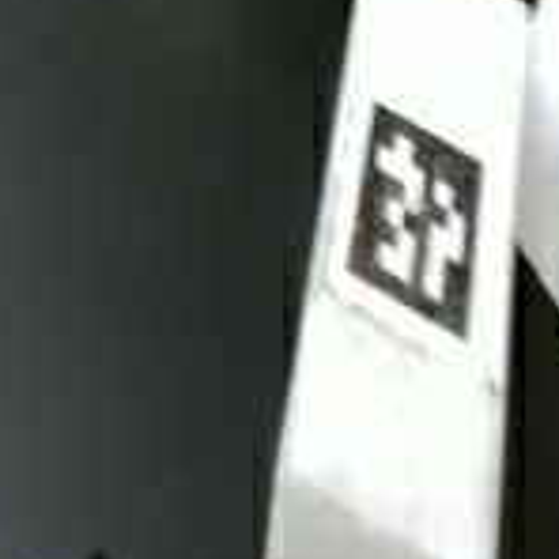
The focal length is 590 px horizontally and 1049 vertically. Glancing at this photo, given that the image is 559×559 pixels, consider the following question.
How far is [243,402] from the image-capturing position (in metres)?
0.115

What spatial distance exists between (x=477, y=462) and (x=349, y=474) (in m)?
0.019

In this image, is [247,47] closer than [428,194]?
No

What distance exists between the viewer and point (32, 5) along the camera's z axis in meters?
0.135

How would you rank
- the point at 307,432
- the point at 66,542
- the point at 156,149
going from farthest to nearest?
1. the point at 156,149
2. the point at 66,542
3. the point at 307,432

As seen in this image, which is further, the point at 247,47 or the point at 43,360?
the point at 247,47

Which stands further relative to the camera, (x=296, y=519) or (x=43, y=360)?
(x=43, y=360)

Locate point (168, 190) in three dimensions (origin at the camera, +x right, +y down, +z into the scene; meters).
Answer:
(-0.023, -0.010, 0.126)

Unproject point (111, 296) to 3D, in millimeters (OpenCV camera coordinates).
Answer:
(-32, 2, 118)

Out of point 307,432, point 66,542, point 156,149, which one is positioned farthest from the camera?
point 156,149

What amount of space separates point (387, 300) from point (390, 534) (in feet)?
0.066

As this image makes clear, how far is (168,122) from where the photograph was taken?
130mm

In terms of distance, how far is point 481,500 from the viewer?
0.266ft

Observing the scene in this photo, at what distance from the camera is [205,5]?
0.140m

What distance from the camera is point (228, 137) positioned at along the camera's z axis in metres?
0.131

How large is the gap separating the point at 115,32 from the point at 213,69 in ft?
0.072

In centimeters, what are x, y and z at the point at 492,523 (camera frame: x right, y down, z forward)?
(3.0, 1.9, 8.1)

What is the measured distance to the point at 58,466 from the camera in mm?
108

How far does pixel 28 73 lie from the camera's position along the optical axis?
13.0 cm

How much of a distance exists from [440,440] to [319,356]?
0.73 inches

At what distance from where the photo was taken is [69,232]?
0.397 ft

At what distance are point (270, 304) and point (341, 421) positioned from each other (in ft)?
0.133
